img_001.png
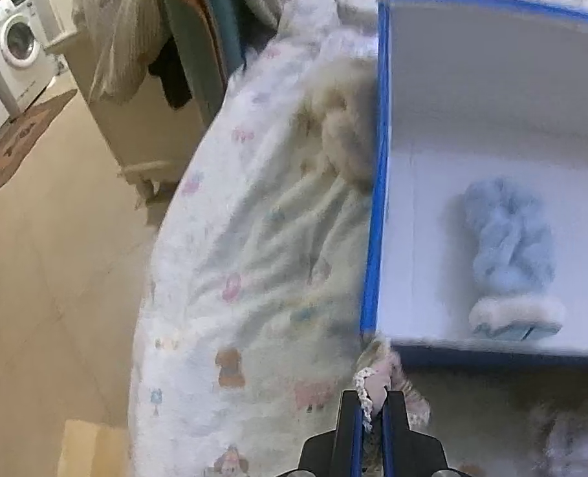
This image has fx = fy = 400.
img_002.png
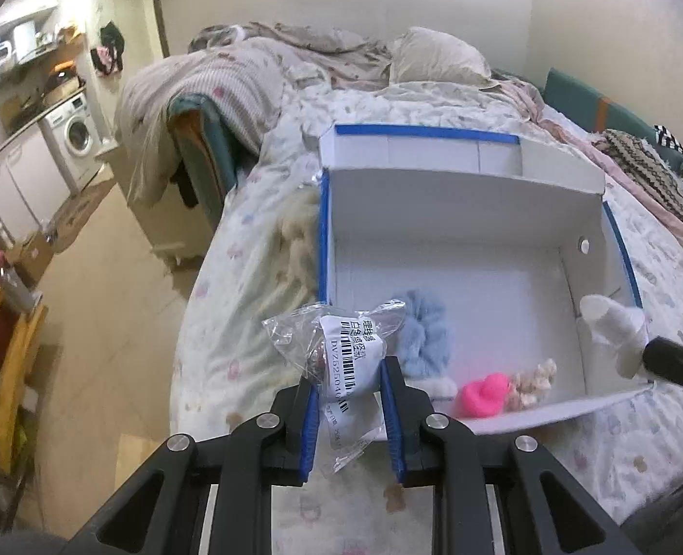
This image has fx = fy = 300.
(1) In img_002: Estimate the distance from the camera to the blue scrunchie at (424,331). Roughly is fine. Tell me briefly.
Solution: Depth: 28 cm.
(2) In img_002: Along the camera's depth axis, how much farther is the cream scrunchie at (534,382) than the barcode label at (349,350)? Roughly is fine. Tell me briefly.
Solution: 15 cm.
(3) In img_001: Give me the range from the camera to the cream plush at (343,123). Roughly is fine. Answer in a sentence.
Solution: The depth is 33 cm.
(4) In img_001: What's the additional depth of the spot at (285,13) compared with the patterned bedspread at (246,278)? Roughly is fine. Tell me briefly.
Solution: By about 23 cm.
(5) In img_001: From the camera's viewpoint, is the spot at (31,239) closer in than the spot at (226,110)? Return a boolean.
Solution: false
